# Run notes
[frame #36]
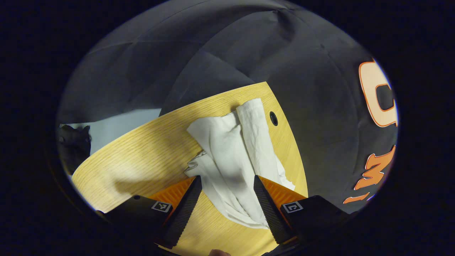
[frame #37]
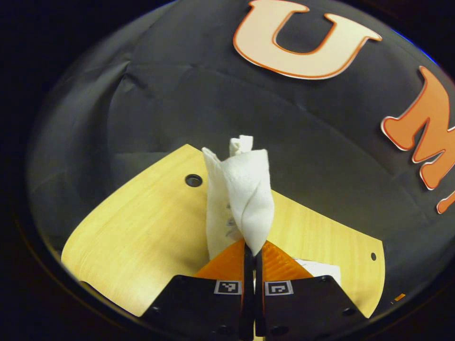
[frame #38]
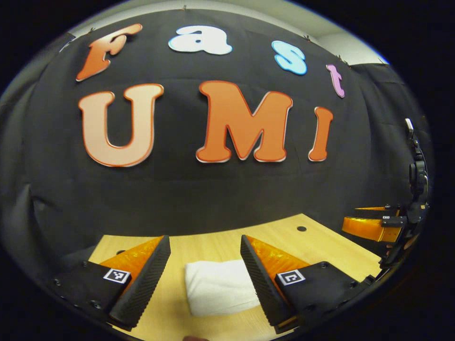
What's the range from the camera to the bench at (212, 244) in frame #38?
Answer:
About 587 mm.
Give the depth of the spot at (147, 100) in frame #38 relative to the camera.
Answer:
Approximately 352 mm.
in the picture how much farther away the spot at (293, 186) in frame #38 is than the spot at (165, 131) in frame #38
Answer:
Approximately 277 mm.
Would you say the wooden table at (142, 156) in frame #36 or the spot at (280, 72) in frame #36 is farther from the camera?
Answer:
The spot at (280, 72) in frame #36, it's more distant.
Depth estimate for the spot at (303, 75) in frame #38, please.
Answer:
Maybe 467 mm.
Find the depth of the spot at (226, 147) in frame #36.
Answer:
The camera is 172 mm from the spot at (226, 147) in frame #36.
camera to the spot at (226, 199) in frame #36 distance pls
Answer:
It's 155 mm away.
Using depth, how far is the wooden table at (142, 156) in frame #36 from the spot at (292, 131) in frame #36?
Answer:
Roughly 565 mm.
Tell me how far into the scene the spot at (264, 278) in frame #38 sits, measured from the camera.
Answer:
That's 71 mm.
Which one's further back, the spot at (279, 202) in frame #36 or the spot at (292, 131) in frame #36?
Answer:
I think the spot at (292, 131) in frame #36.
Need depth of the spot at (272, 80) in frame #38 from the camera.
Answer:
Somewhere near 442 mm.
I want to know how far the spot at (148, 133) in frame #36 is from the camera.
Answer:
128 mm from the camera.
